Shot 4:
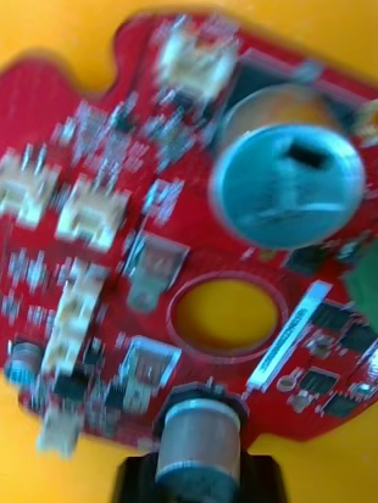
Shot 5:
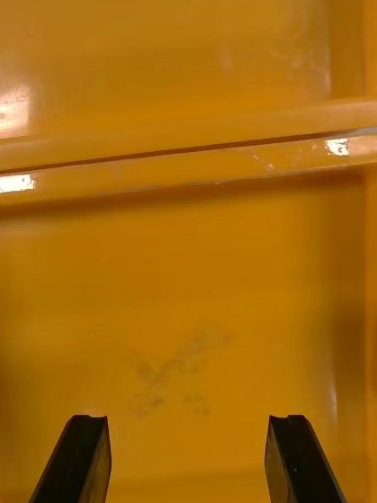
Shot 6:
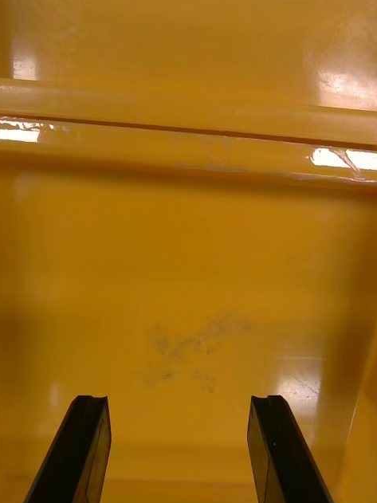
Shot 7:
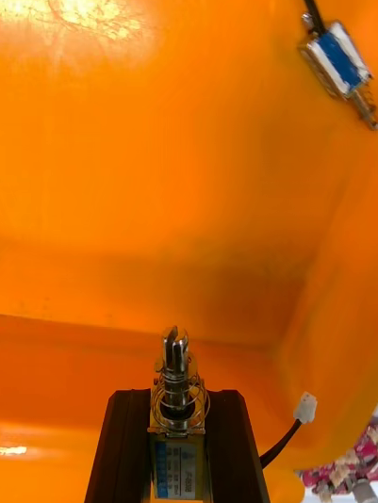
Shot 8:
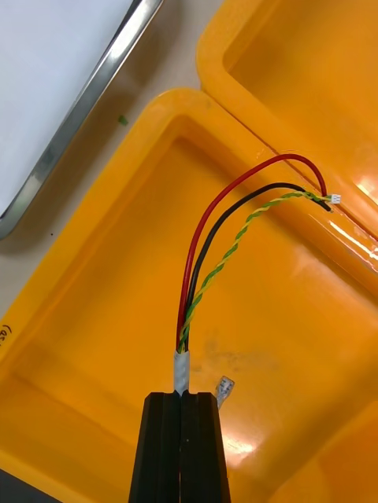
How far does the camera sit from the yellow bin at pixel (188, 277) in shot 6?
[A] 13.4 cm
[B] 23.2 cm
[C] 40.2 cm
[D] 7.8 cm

B

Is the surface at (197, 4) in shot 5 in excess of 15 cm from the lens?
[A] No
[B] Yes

B

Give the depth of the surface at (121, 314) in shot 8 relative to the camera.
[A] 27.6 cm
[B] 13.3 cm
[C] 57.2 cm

A

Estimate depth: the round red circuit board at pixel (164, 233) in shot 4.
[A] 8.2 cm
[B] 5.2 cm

A

